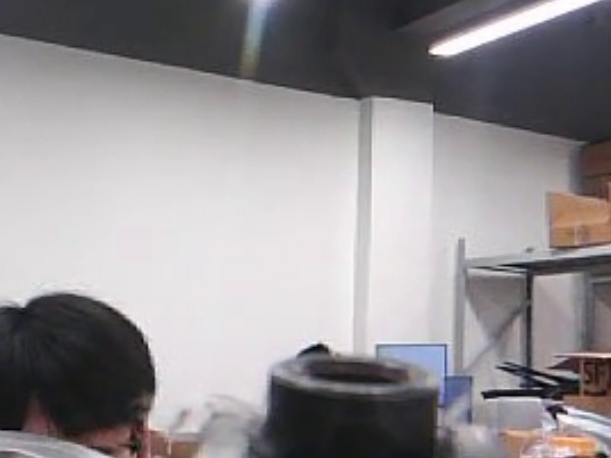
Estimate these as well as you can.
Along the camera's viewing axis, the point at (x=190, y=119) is 4.4 metres out.
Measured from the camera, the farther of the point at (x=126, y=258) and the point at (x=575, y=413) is the point at (x=126, y=258).
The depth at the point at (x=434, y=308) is 4.7 metres.
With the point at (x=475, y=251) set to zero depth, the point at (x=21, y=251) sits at -1.0 metres.
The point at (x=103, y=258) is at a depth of 4.0 metres.
